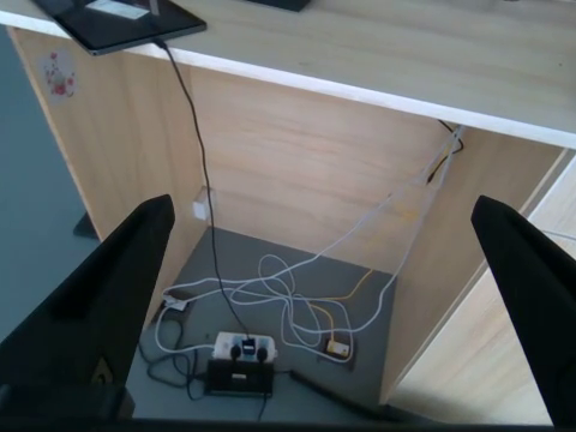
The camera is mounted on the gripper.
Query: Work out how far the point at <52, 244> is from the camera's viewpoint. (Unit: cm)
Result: 146.4 cm
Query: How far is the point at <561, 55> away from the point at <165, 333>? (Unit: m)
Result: 1.218 m
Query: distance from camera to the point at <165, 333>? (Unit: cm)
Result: 126.4 cm
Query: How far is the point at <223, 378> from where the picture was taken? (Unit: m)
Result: 1.134 m
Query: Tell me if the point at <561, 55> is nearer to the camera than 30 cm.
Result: No
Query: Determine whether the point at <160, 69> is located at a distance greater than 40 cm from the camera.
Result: Yes
